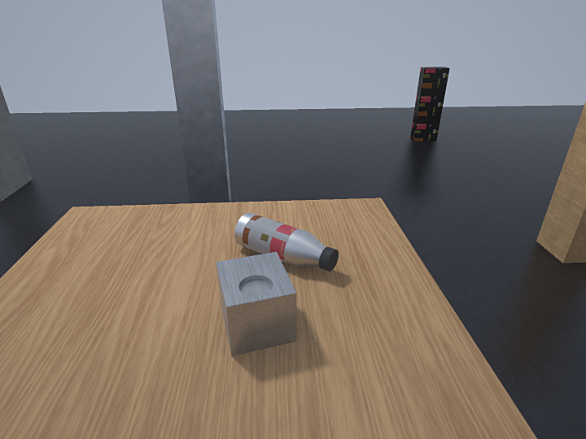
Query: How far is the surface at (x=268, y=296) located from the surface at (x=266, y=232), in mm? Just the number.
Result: 162
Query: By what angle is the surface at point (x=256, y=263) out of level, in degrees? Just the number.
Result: 0
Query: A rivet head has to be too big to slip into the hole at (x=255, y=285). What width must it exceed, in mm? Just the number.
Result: 35
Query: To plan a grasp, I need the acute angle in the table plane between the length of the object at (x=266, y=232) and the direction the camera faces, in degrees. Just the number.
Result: 56
